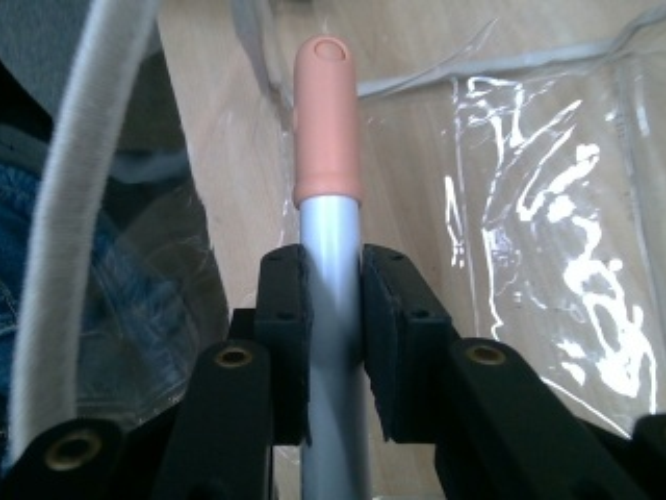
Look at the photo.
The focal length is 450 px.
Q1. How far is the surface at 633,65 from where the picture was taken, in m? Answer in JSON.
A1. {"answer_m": 0.271}

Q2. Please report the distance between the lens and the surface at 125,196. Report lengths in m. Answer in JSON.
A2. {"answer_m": 0.336}

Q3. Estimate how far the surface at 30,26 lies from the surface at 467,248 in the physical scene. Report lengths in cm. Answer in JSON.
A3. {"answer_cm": 113.2}

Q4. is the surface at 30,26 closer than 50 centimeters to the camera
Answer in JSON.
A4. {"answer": false}

